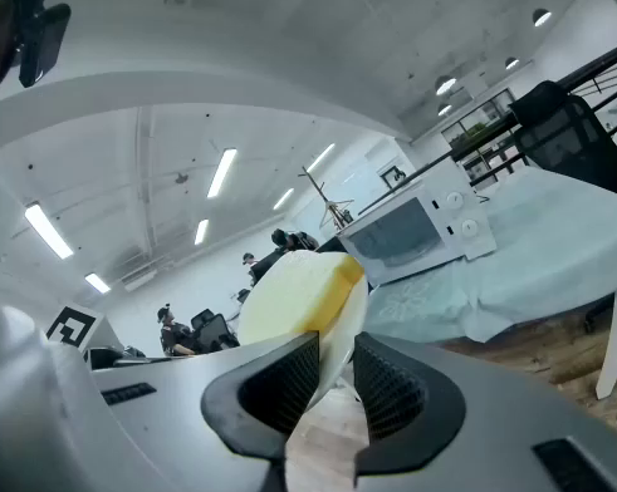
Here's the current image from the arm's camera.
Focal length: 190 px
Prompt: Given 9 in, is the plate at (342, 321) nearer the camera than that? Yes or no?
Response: yes

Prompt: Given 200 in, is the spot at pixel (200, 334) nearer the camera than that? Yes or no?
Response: yes

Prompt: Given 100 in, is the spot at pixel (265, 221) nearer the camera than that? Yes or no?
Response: no

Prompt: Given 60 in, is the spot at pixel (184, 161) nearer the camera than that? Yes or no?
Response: no

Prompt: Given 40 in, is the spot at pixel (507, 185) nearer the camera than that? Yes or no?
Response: yes

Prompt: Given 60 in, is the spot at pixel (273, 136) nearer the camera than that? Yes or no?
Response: no

